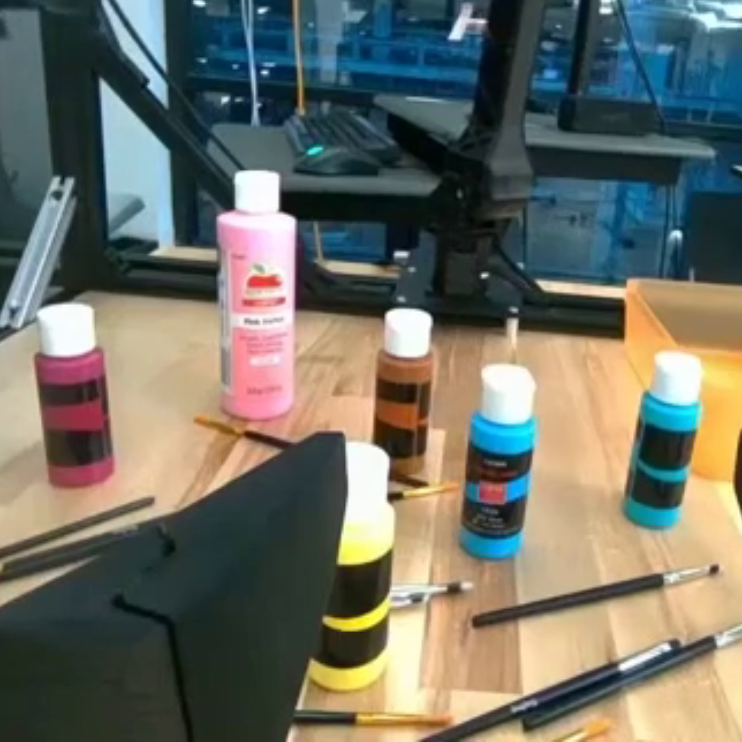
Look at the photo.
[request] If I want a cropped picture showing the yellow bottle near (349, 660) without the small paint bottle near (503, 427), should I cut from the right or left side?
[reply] right
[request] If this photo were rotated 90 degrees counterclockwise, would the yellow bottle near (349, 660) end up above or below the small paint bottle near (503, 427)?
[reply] below
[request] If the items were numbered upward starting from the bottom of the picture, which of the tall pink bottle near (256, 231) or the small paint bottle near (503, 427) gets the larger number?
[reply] the tall pink bottle
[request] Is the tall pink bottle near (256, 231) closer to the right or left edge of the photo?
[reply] left
